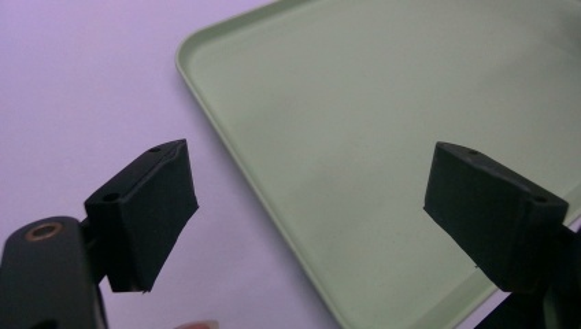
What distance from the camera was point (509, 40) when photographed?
270 mm

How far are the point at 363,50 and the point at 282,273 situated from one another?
196 mm

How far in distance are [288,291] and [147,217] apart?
4.47 inches

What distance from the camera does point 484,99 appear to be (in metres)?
0.238

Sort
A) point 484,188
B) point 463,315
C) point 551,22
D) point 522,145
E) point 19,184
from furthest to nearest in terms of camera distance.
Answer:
point 551,22 > point 522,145 > point 19,184 > point 463,315 > point 484,188

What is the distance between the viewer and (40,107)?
0.722 feet

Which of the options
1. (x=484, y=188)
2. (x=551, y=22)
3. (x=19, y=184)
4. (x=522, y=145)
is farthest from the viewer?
(x=551, y=22)

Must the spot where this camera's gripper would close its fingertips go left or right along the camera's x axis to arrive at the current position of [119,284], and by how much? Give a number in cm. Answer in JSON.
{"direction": "left", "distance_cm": 4.7}

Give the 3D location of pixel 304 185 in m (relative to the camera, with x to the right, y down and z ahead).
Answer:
(0.009, 0.014, 0.196)

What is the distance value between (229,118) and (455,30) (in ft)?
0.735

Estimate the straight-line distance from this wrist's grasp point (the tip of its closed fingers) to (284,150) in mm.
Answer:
101

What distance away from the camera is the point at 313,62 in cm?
24.8

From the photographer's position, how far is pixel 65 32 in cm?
25.9

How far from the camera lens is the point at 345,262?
17.5 centimetres

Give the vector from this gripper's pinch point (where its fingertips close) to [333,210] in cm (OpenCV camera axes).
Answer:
(2.3, 3.4, 8.1)

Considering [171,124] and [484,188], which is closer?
[484,188]

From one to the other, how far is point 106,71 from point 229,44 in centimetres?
10.2

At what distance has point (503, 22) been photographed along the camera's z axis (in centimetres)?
28.1

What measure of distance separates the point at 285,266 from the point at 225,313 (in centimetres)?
4.1

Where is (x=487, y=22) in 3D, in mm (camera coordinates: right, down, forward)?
(187, -135, 280)

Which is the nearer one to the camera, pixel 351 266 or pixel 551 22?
pixel 351 266

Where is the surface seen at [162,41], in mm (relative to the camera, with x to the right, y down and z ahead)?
(-112, -107, 257)

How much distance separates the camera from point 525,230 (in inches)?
2.69

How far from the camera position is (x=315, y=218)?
0.186m

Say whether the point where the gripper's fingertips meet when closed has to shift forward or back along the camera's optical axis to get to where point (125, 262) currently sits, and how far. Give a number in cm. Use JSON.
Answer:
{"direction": "back", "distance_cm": 3.6}

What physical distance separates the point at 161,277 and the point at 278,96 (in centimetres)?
14.7

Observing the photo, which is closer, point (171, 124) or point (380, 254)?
point (380, 254)
